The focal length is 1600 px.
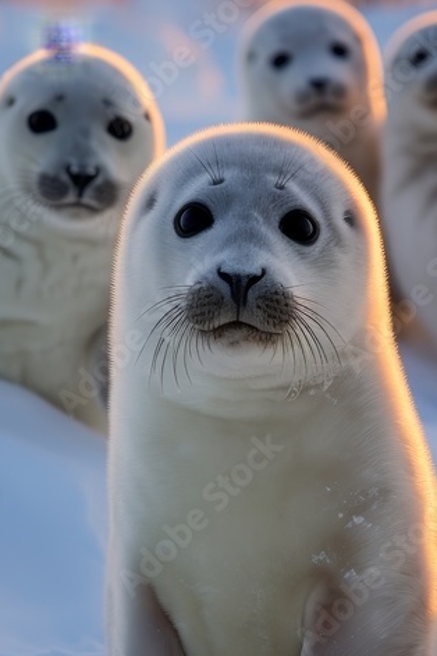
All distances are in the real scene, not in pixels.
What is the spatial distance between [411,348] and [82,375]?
5.59ft

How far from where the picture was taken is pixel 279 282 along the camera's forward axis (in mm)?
2425

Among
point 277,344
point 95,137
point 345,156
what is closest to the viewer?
point 277,344

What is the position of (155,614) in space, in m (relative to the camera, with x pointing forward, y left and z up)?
(2.60, 0.10, -0.47)

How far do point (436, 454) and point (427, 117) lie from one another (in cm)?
169

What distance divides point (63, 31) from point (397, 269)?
1751 mm

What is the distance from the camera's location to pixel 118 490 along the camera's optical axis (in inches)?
105

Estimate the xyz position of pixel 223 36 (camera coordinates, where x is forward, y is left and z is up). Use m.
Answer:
(16.37, -0.05, 2.97)

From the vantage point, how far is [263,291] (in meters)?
2.40

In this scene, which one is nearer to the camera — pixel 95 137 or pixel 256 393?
pixel 256 393

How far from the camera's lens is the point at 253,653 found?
2587 mm

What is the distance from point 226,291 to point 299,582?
1.59ft

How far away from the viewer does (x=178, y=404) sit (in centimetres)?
260

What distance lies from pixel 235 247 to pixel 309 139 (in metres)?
0.47

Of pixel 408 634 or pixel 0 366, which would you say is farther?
pixel 0 366

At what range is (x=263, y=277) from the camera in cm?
241

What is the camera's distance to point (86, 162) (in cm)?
474

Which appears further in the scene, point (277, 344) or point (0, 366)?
point (0, 366)

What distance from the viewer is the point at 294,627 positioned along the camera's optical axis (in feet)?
8.35

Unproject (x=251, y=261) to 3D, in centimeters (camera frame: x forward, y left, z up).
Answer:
(243, -5, 10)

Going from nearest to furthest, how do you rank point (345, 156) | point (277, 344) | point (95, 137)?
1. point (277, 344)
2. point (95, 137)
3. point (345, 156)

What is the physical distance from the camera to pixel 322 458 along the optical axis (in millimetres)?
2528

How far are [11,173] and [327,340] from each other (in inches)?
102
